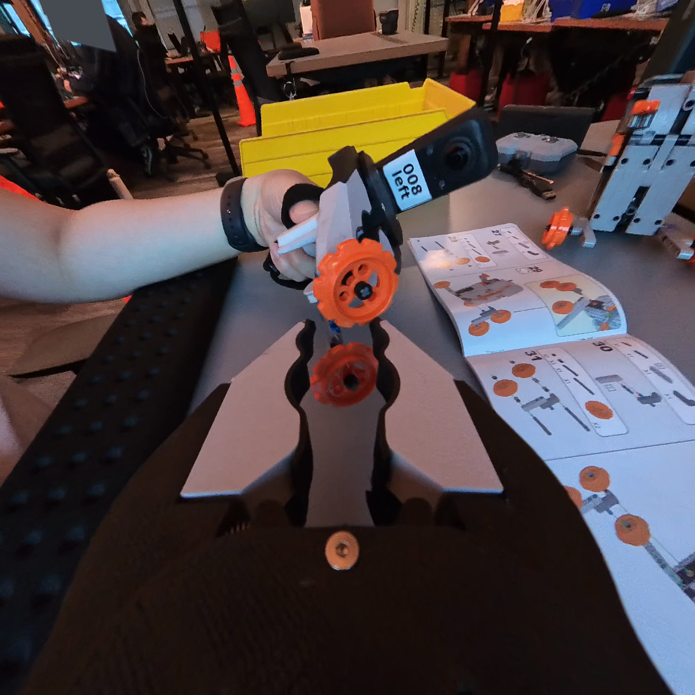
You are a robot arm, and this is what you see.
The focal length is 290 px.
How far is point [220, 356] from me, looking through this camera?
A. 257 mm B. 408 mm
Answer:
A.
What's the camera's distance to point [117, 451]?
A. 386 mm B. 184 mm C. 812 mm D. 1708 mm
Answer:
B.
What's the range from the camera to point [381, 83]?
A. 1981 mm B. 462 mm C. 957 mm
Answer:
A.
Point [92, 422] is how far from the camera?
A. 98 mm B. 199 mm C. 407 mm
Answer:
B.
I want to know how far point [92, 422] is from point [117, 451].
A. 68 mm B. 36 mm C. 10 mm D. 19 mm
Answer:
B.
Compute the depth of point [442, 348] in camera coordinates.
A. 438 mm B. 235 mm
Answer:
B.
Which sits closer to the camera, point [172, 59] or point [69, 381], in this frame?
A. point [172, 59] B. point [69, 381]
Answer:
B.
